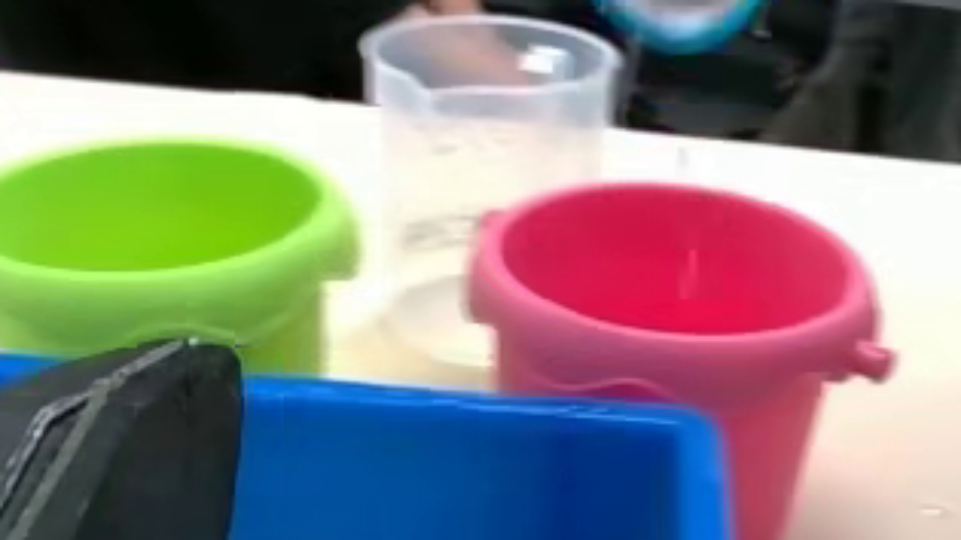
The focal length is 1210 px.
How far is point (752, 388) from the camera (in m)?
0.309
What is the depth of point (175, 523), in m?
0.080
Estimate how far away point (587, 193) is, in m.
0.377
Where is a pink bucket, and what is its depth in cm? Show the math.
Position in the image: (721, 306)
Endpoints: (524, 205), (812, 420)
Size in the image = √((812 − 524)² + (420 − 205)²) = 359 px
Real size ≈ 10.7 cm
Depth = focal length × real size / size in the image = 1210 × 10.7 / 359 = 36.1 cm
